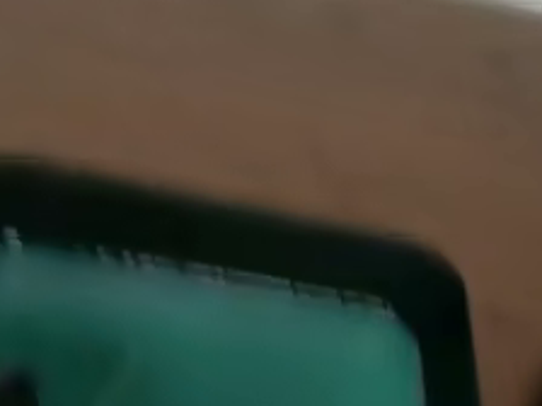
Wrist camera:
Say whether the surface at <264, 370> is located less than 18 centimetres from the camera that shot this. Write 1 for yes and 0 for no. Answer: 0
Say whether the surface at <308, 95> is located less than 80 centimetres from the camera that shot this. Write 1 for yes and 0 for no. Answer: 1
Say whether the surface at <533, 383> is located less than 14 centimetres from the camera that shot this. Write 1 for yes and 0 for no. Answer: 0
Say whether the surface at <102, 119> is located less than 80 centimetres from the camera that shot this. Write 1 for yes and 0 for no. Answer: 1
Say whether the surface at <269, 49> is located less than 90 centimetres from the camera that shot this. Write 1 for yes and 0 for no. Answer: 1
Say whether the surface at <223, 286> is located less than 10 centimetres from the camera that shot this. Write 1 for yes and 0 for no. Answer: 0
